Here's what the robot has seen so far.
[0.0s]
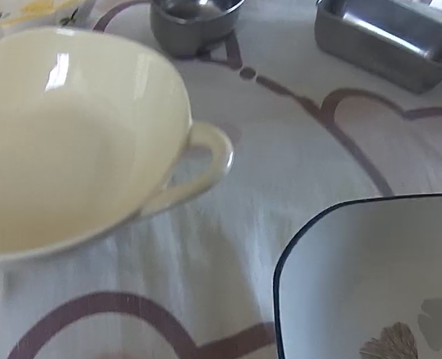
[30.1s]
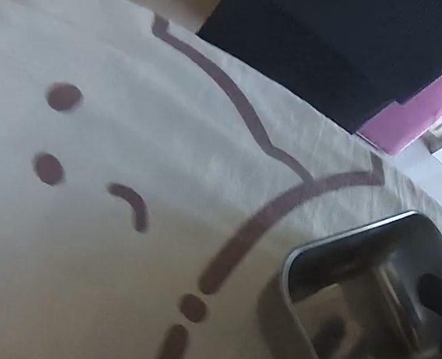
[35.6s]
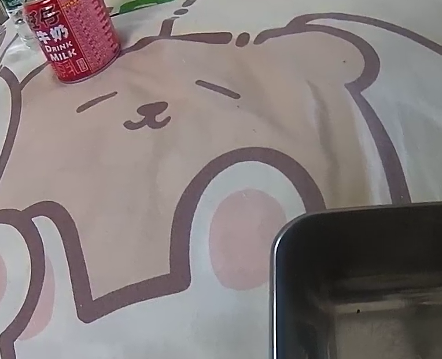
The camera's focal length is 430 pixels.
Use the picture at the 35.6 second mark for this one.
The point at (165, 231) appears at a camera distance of 25 centimeters.
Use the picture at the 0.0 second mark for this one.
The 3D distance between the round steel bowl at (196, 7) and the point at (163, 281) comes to 28 centimeters.
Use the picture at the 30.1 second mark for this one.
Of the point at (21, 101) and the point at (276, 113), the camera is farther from the point at (276, 113).
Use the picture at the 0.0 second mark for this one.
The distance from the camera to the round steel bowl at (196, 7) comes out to 39 centimeters.
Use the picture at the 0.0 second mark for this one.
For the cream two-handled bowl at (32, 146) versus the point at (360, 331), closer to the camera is the point at (360, 331).
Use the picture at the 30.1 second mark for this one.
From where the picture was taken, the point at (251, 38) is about 78 centimeters away.
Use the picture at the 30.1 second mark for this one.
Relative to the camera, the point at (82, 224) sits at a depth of 19 centimeters.
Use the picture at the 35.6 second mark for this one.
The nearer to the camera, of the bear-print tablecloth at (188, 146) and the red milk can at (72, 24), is the bear-print tablecloth.
